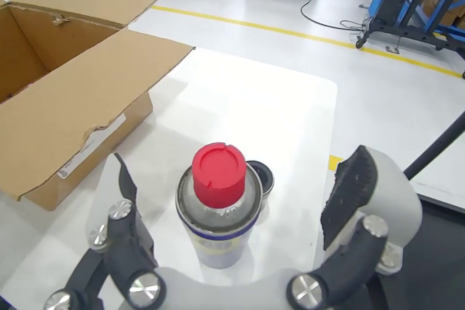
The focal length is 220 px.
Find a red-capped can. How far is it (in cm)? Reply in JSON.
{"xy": [218, 202], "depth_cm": 12.9}
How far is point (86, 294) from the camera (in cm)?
6.9
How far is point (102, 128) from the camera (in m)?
0.180
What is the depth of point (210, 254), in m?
0.196
